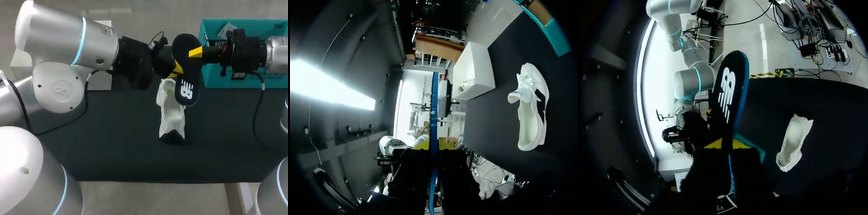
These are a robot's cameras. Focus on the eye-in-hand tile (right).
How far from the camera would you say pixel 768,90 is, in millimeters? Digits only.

448

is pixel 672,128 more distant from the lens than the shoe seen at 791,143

yes

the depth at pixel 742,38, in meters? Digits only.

1.638

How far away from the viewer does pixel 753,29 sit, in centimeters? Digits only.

132.0

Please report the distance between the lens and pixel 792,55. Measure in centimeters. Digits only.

78.4

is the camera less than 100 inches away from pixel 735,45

yes

